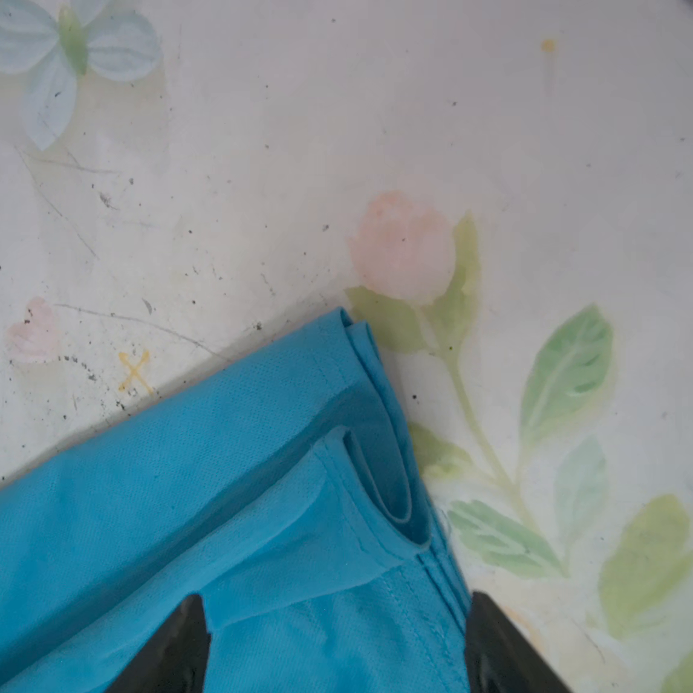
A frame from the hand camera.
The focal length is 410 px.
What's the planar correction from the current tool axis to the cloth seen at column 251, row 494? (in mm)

You'd move 37 mm left and 40 mm down.

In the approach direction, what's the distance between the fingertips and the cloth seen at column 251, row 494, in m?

0.085 m or so.

